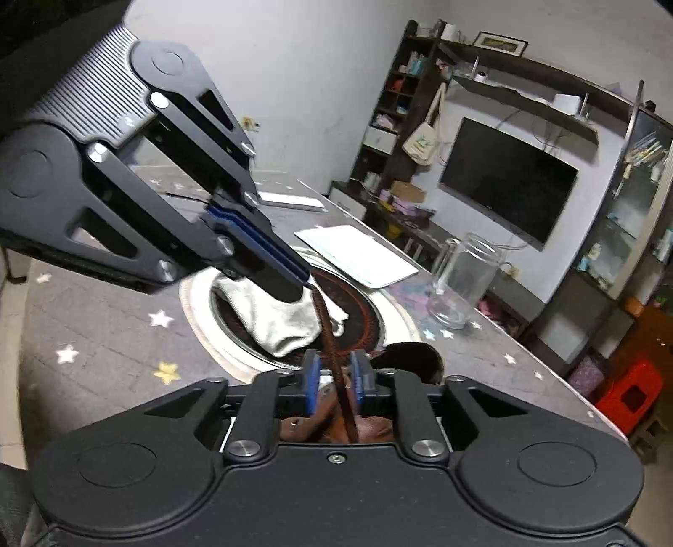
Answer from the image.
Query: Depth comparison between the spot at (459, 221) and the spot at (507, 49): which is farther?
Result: the spot at (459, 221)
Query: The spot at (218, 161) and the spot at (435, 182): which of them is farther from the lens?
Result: the spot at (435, 182)
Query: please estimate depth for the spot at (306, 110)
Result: 2.15 metres
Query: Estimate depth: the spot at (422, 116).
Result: 2.33 metres
